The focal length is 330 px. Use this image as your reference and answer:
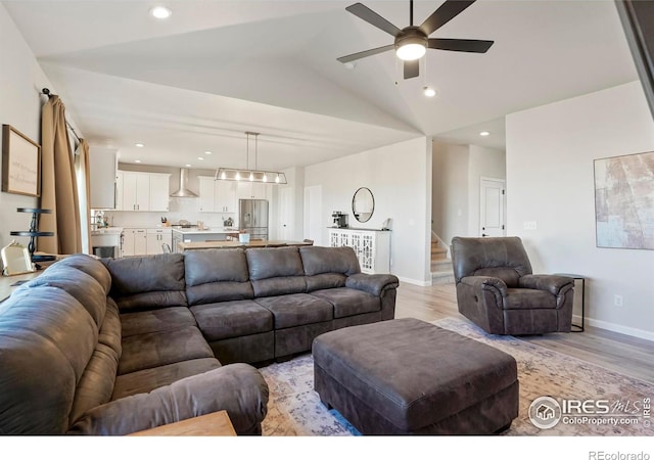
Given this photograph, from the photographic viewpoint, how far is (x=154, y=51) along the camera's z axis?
347 centimetres

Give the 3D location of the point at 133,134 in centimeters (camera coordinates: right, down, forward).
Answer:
(-335, -165, 568)

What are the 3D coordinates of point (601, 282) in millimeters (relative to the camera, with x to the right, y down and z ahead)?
(3167, 607, 3791)

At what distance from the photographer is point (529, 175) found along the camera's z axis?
447 centimetres

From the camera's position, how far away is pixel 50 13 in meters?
2.48

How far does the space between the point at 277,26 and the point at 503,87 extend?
2.86 meters

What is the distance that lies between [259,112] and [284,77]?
603mm

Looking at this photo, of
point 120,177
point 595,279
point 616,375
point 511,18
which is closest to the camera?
point 616,375

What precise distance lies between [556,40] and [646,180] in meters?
1.72

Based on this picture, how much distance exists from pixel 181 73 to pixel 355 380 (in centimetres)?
376

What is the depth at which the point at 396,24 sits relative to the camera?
142 inches

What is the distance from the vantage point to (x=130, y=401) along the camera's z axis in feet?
3.82

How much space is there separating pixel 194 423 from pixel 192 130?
5.22 m

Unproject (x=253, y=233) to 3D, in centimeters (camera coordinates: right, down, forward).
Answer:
(-224, 11, 1006)

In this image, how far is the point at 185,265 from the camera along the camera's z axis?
3.13 meters

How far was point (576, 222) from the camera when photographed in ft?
13.1

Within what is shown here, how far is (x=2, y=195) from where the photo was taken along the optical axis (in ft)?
7.89

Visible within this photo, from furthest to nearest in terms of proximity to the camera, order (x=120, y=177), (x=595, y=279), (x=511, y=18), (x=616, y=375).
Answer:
1. (x=120, y=177)
2. (x=595, y=279)
3. (x=511, y=18)
4. (x=616, y=375)

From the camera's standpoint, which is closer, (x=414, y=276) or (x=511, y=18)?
(x=511, y=18)

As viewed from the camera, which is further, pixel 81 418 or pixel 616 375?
pixel 616 375

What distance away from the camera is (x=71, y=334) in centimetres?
123

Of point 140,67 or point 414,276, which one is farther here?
point 414,276

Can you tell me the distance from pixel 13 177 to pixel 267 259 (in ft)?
6.95
